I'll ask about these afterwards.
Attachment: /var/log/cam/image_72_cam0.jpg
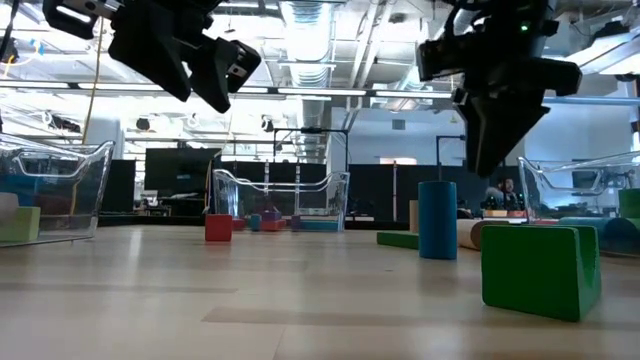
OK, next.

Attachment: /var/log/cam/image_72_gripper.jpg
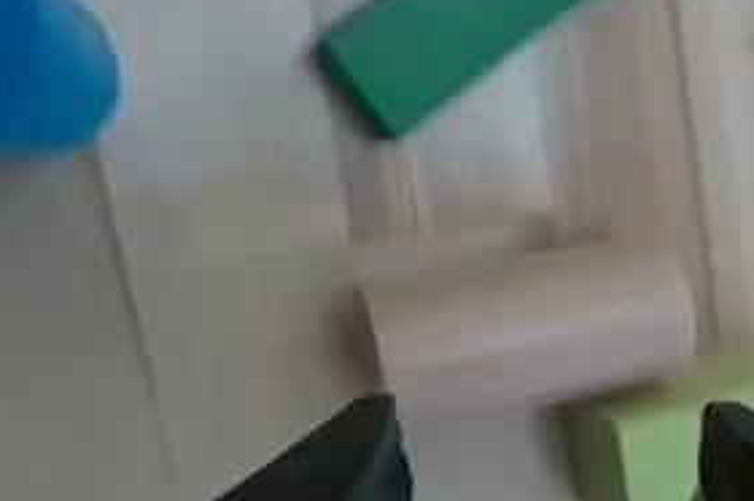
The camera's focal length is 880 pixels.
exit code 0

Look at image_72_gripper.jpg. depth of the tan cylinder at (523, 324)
6.4 inches
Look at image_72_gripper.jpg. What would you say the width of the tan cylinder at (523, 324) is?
1.1 inches
